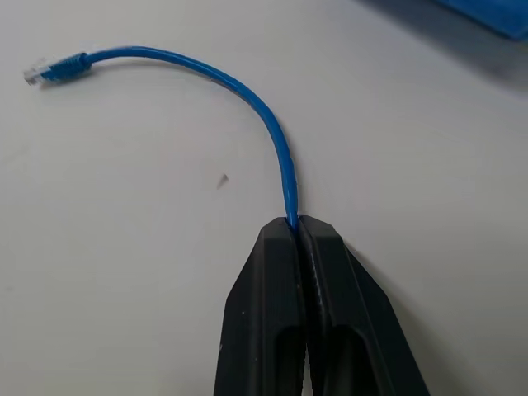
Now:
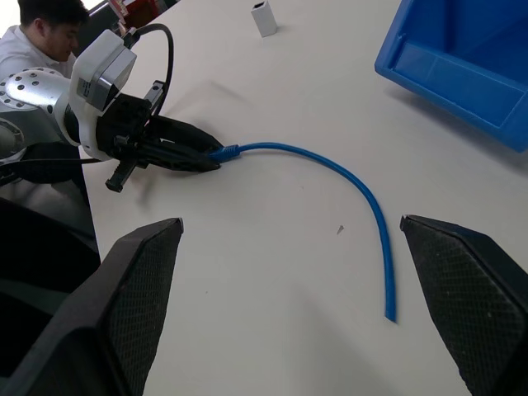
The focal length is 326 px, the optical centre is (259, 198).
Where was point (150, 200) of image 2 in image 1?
out of view
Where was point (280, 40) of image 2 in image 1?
out of view
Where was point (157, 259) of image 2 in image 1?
on the gripper
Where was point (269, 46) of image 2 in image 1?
out of view
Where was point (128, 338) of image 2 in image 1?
on the gripper
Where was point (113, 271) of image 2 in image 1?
on the gripper
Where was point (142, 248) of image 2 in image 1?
on the gripper
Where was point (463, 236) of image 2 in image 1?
on the gripper
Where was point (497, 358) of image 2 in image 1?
on the gripper
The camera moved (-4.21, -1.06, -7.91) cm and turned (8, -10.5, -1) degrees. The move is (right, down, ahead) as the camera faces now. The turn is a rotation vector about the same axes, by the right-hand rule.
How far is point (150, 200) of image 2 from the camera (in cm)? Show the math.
Same point in image 1: out of view, so can't triangulate
Depth ~ 30.8 cm
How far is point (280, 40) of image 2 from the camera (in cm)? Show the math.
Same point in image 1: out of view, so can't triangulate
Depth ~ 40.2 cm
